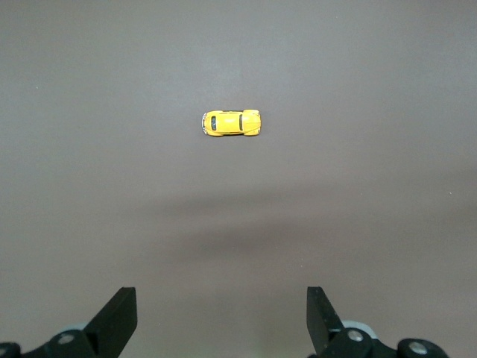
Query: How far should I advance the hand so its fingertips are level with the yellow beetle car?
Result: about 37.6 centimeters
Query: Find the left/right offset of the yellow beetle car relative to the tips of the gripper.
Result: left: 2.9 centimeters
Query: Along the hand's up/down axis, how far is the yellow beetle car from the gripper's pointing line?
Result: up: 13.7 centimeters
